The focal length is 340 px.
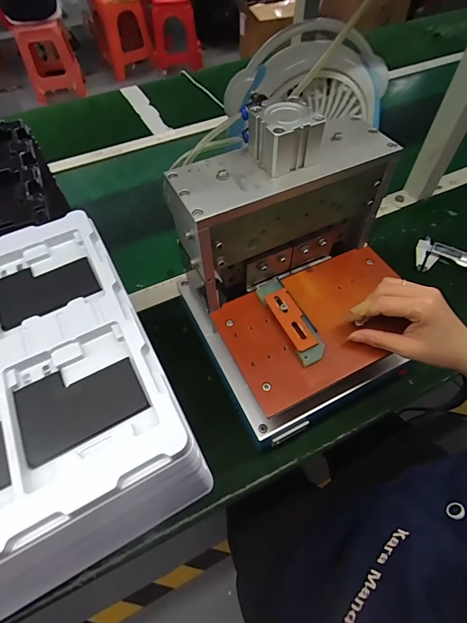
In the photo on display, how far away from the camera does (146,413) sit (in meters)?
0.252

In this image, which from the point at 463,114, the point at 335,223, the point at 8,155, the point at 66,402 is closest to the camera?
the point at 66,402

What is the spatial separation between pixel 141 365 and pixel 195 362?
22.2 centimetres

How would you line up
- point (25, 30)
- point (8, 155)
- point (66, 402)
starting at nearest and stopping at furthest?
point (66, 402) → point (8, 155) → point (25, 30)

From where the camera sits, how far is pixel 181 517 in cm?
38.2

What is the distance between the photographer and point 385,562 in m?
0.217

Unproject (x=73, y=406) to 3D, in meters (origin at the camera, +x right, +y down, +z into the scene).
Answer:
(-0.120, 0.072, 0.258)

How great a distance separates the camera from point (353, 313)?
35.7cm

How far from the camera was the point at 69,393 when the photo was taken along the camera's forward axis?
26.4 cm

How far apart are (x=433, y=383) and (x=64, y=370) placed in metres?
0.441

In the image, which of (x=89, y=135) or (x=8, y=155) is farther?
(x=89, y=135)

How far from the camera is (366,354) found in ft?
1.207

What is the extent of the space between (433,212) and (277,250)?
450 millimetres

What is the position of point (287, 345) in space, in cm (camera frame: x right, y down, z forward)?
(5.8, 3.6, 36.9)

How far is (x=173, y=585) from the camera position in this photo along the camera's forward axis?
913mm

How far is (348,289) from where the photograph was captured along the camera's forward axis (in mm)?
412

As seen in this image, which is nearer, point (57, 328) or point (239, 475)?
point (57, 328)

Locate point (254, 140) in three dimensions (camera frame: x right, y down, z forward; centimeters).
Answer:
(2.0, -16.3, 32.7)

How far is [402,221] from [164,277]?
454mm

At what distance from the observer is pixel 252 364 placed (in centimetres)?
36.6

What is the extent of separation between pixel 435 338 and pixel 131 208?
0.572m

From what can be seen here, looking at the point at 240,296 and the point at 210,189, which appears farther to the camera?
the point at 240,296

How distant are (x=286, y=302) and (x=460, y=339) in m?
0.175
